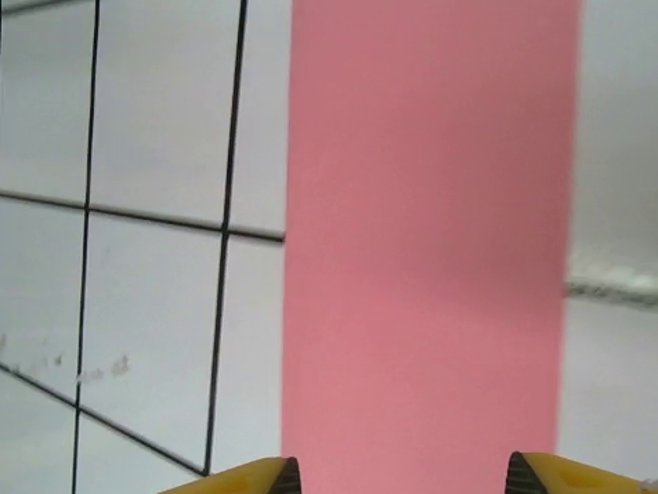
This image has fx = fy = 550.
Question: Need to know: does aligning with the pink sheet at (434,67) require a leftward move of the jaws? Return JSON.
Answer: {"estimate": false}

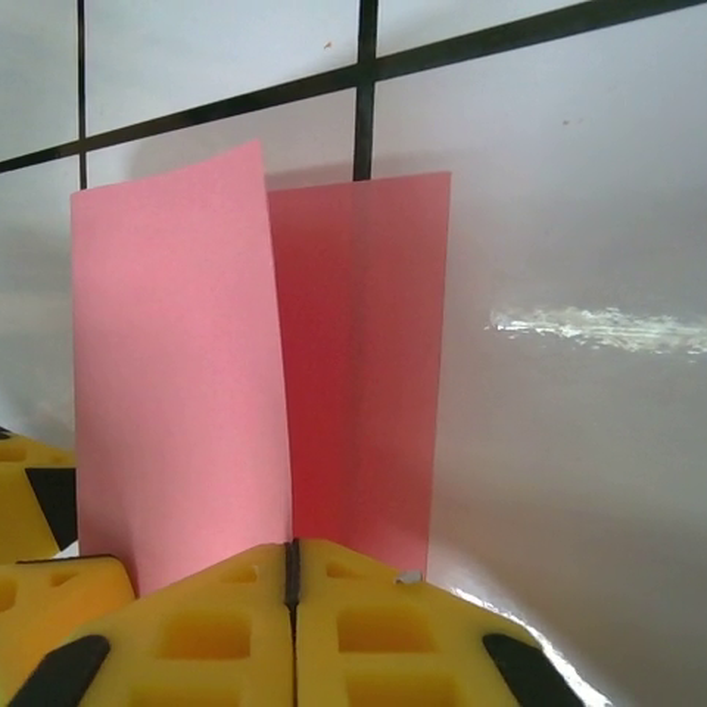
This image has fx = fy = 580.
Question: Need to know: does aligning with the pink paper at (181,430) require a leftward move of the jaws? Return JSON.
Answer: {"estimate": true}

